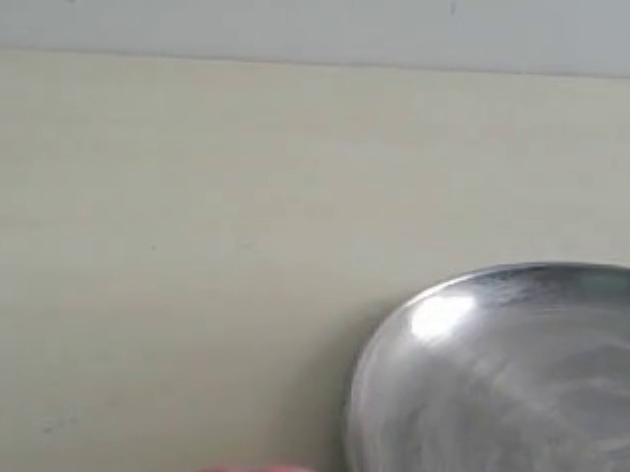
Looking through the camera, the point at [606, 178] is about 23 inches away.
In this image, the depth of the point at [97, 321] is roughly 16 inches.
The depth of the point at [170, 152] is 22 inches.
